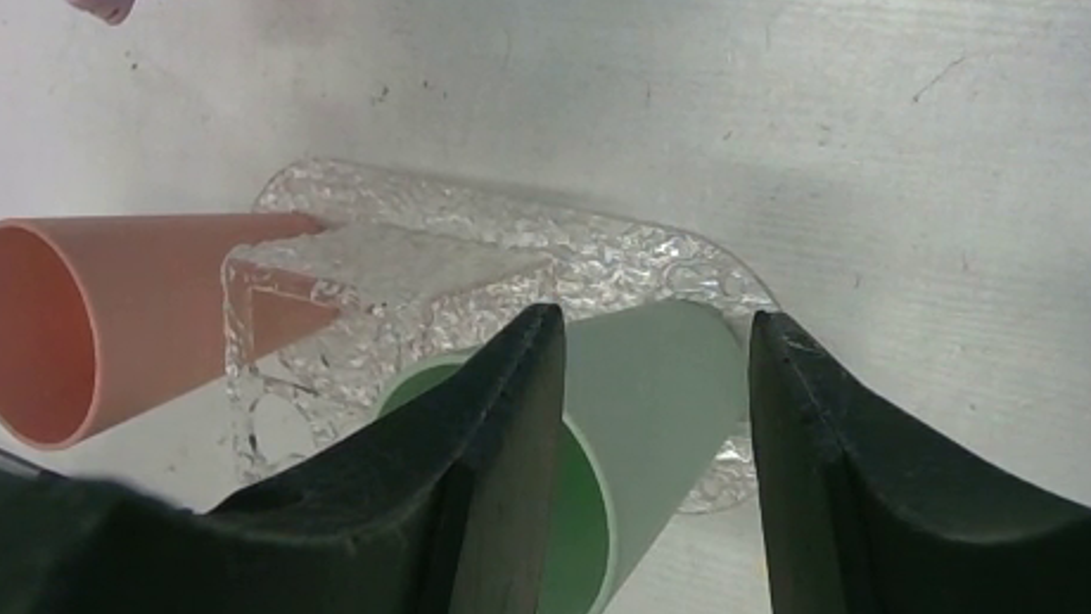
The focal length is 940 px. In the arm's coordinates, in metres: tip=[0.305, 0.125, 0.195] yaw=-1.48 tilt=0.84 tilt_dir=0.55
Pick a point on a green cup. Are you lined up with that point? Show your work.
Green cup: at (658, 392)
Where the gripper would land if lowered vertically: (910, 199)
Offset right in the picture ~ -0.056 m
Offset up in the picture ~ -0.052 m
Picture right, in the arm's axes = (cos(yaw), sin(yaw)) = (cos(-1.48), sin(-1.48)) = (0.091, -0.996)
Picture up, in the arm's axes = (-sin(yaw), cos(yaw)) = (0.996, 0.091)
Move = offset right * picture right + offset up * picture up = -0.056 * (0.091, -0.996) + (-0.052) * (0.996, 0.091) = (-0.057, 0.051) m
Goal = tip + move = (0.305, 0.125) + (-0.057, 0.051) = (0.248, 0.176) m
Distance to move = sqrt((-0.057)**2 + 0.051**2) = 0.076 m
Lined up (within 0.02 m)? 0.076 >= 0.02, so no
